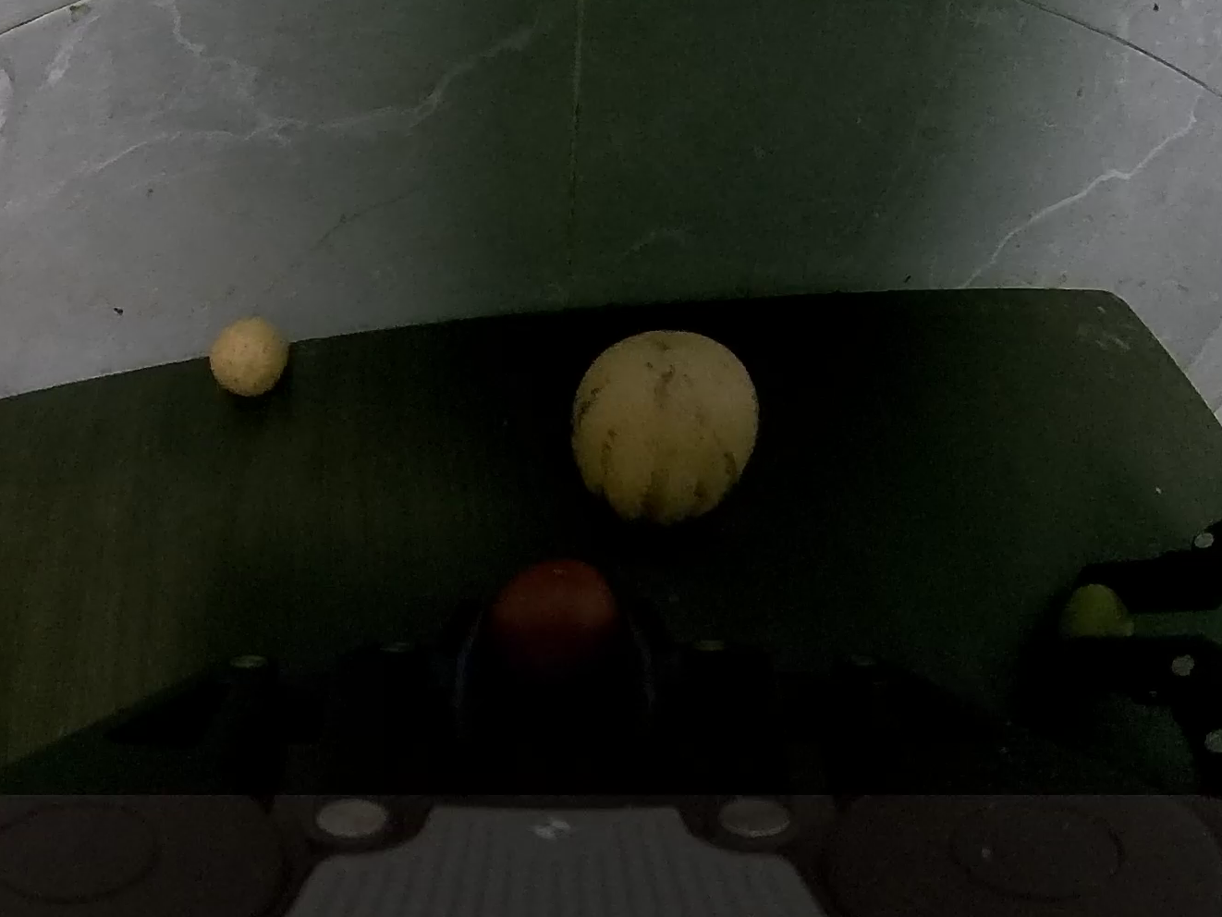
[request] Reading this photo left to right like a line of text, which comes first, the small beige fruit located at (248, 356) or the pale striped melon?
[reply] the small beige fruit
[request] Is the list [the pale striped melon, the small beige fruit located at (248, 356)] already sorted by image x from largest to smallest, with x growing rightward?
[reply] yes
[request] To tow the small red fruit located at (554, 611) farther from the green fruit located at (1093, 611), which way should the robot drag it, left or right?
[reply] left
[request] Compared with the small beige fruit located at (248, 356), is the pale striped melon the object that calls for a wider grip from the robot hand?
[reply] yes
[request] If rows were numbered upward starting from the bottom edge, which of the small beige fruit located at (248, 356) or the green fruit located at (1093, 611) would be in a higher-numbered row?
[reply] the small beige fruit
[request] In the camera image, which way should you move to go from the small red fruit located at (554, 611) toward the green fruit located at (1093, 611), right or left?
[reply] right
